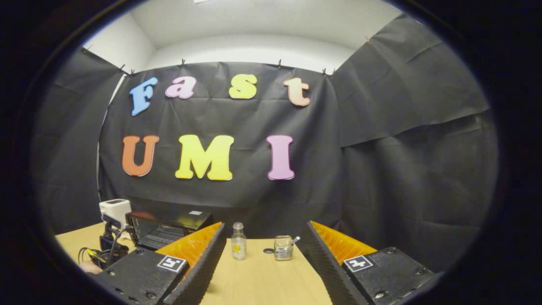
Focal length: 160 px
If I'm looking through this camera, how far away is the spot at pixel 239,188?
86.9 cm
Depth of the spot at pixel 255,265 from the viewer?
46.6 cm
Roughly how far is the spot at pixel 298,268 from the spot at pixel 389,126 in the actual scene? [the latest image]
82.1 cm
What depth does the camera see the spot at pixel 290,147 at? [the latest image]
96.4 cm
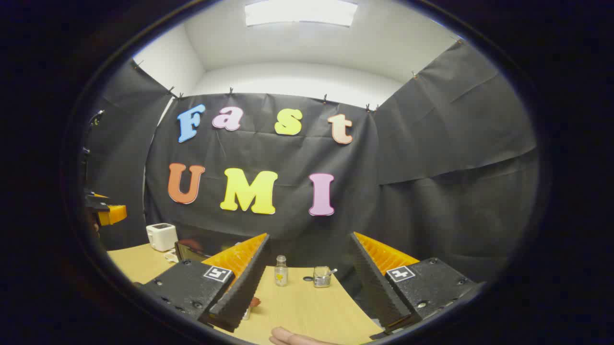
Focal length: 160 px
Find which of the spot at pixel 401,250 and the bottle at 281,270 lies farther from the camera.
the spot at pixel 401,250
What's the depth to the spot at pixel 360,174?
103.0 cm
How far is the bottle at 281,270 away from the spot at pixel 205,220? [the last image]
61.8 cm
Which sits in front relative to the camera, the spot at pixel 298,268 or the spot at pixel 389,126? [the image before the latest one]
the spot at pixel 298,268
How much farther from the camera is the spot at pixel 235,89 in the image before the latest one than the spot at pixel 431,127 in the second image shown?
41.2 cm
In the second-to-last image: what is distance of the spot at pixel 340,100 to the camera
102.9 cm
